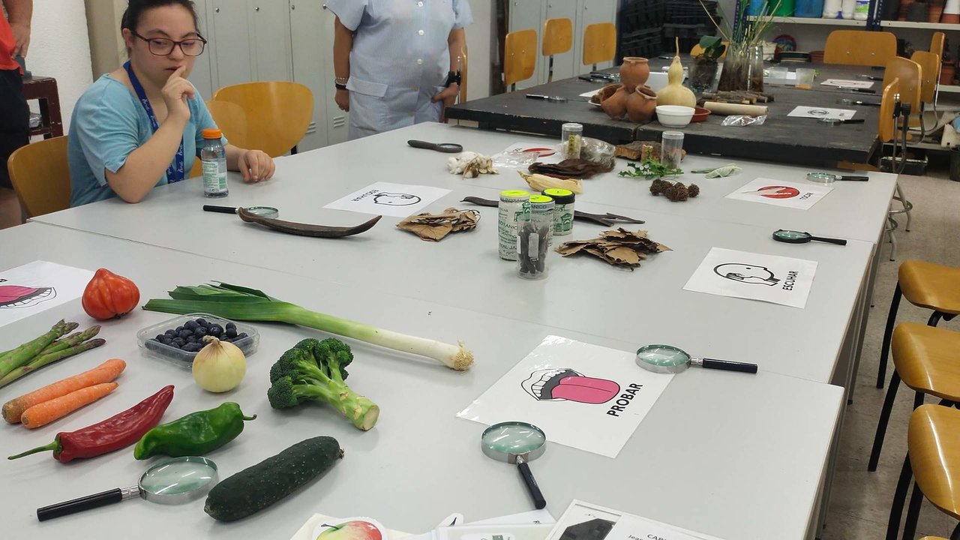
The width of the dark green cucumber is 4 centimetres.
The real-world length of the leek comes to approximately 43 centimetres.
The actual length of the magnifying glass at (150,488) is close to 19 centimetres.
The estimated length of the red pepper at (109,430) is 19 centimetres.
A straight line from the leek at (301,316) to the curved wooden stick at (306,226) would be 47 centimetres long.
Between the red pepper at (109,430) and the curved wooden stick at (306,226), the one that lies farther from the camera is the curved wooden stick.
